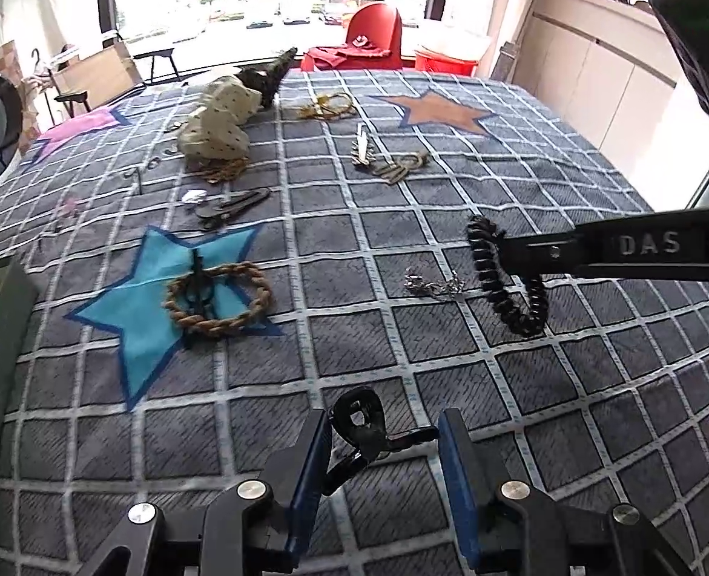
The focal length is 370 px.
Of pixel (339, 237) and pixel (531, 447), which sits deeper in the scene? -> pixel (339, 237)
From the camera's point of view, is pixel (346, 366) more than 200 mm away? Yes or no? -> no
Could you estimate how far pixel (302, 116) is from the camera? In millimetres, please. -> 346
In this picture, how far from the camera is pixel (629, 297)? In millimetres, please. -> 211
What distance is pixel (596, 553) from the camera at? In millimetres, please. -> 53
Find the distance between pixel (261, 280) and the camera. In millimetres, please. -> 194
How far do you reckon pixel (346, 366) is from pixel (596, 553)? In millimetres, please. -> 132
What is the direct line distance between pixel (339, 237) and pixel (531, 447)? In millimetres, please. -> 159
